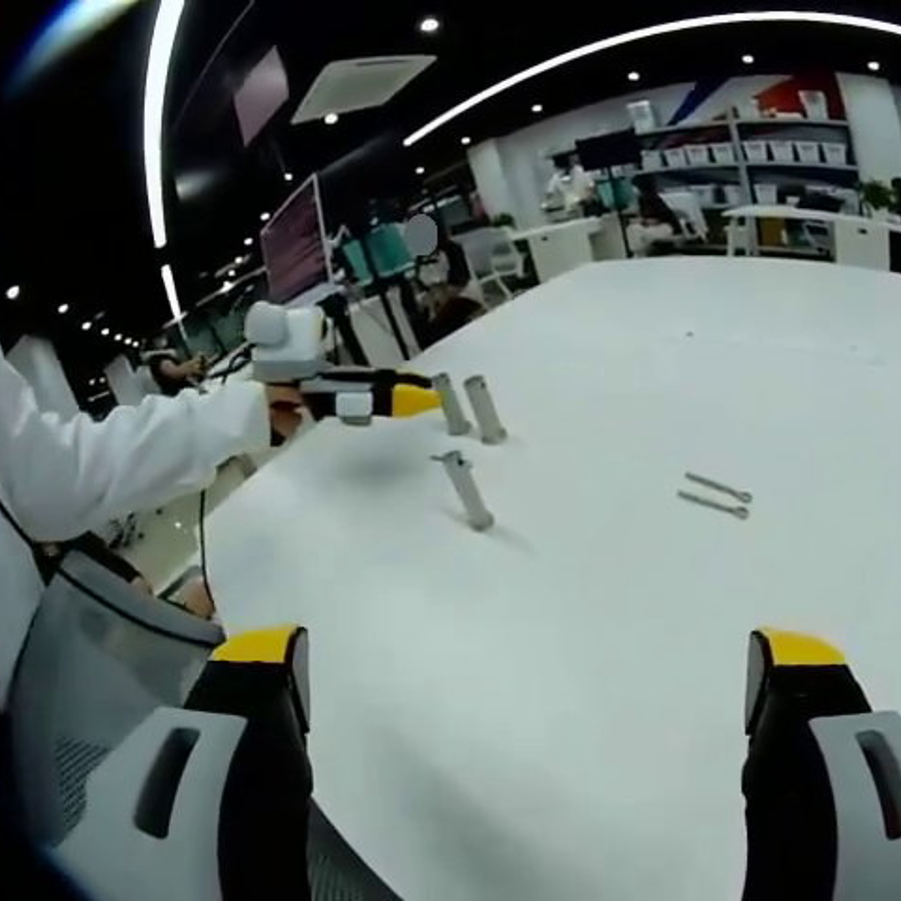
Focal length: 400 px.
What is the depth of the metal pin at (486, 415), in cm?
38.3
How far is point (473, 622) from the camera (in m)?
0.221
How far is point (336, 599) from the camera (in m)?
0.265
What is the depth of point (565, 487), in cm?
29.7
